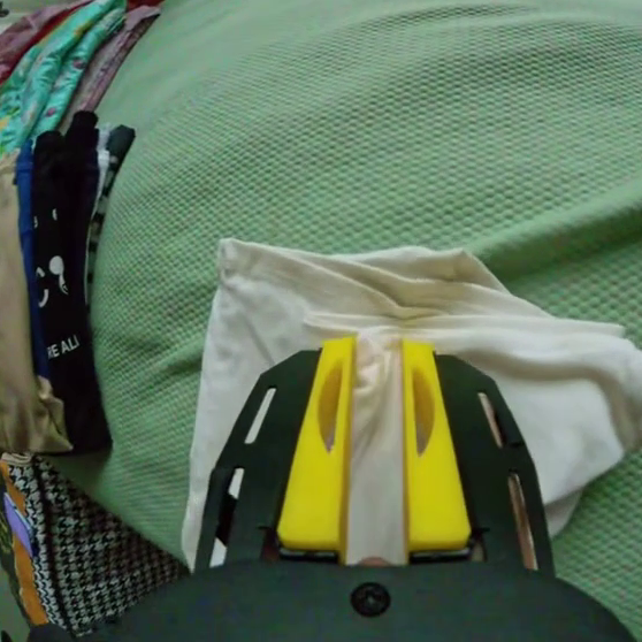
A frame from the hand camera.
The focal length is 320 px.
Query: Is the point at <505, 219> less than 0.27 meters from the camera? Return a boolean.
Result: true
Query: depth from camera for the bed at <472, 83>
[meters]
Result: 0.192 meters
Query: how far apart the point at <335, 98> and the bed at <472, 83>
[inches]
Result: 4.3 inches
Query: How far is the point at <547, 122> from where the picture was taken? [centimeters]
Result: 16.7 centimeters
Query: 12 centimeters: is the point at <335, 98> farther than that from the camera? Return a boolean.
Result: true
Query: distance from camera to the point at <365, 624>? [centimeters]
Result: 3.6 centimeters
